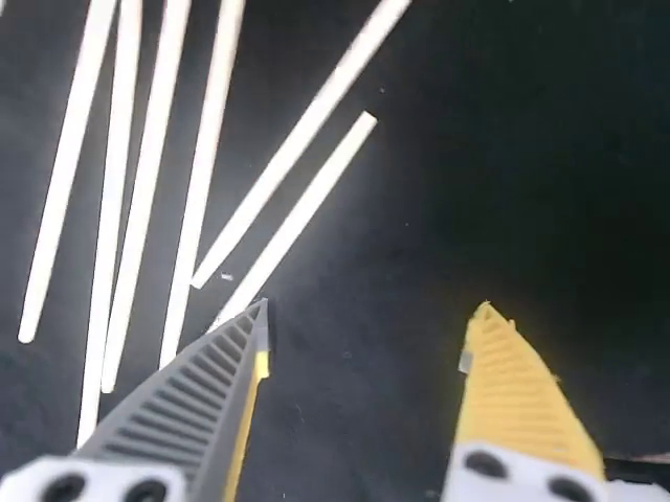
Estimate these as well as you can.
straight-line distance the loose wooden chopsticks at pixel <294, 220> to the desk at pixel <503, 157> ... 6.8 centimetres.
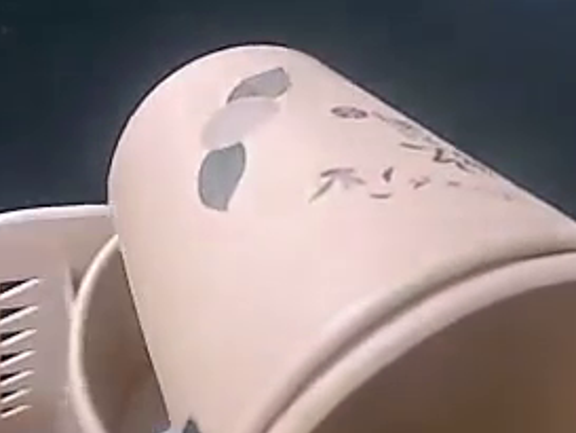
straight-line distance the surface at <442, 11> to the paper cup at pixel <425, 288> ... 54.8 centimetres.
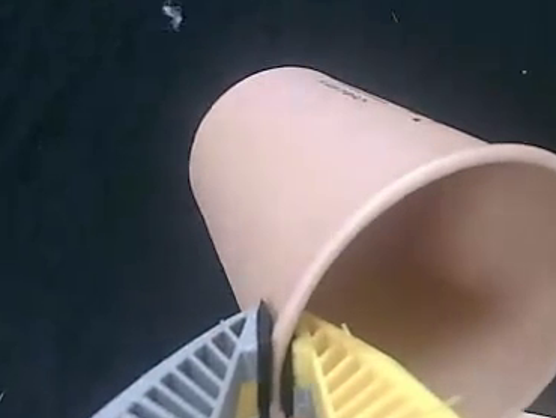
straight-line distance the surface at <39, 14> to the surface at <253, 345> ... 15.3 centimetres.
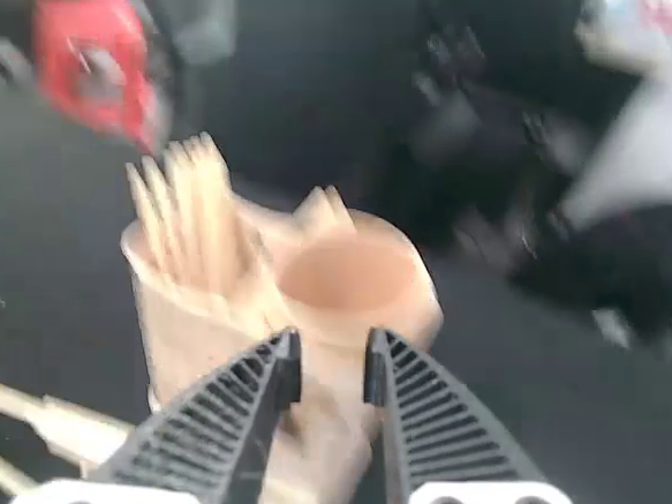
straight-line distance the surface at <22, 141> to the surface at <450, 354> ... 47.4 centimetres.
